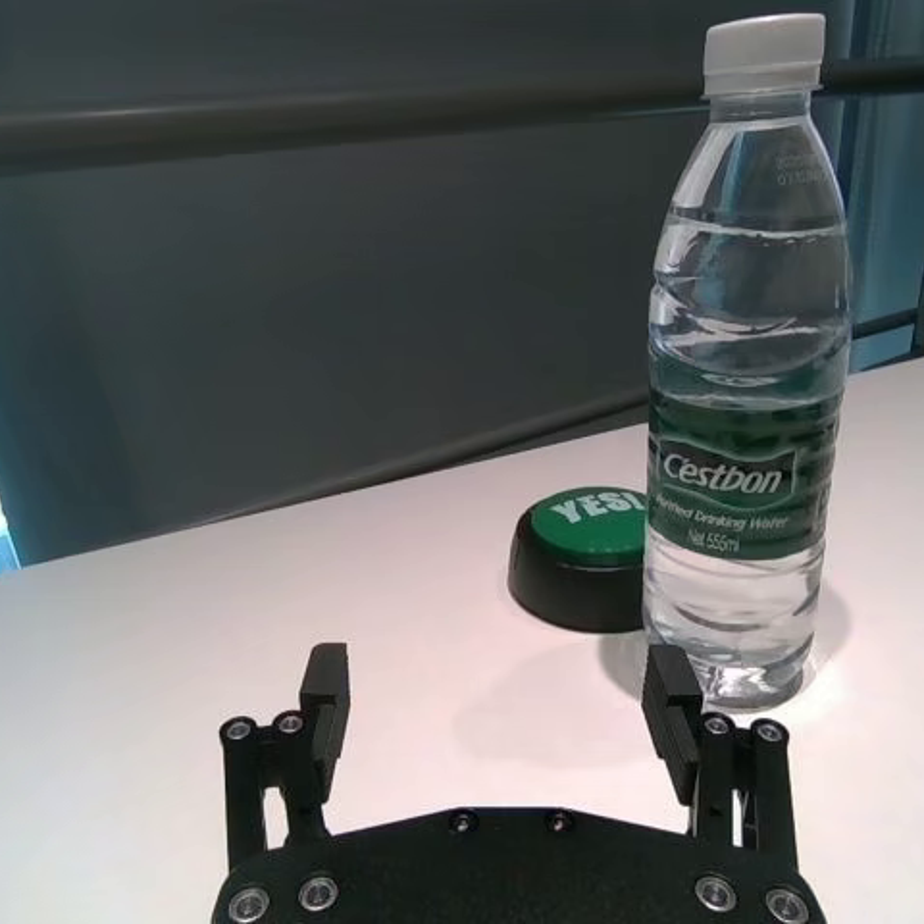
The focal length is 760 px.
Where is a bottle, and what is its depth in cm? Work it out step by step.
Location: (747, 316)
Endpoints: (648, 358), (845, 362)
Apparent size = sqrt((845 - 648)^2 + (362 - 358)^2) = 197 px
Physical size ≈ 5.8 cm
Distance from the camera = focal length * physical size / apparent size = 760 * 5.8 / 197 = 22.4 cm
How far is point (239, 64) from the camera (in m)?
0.777
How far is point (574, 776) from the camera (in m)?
0.256
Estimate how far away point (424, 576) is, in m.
0.381
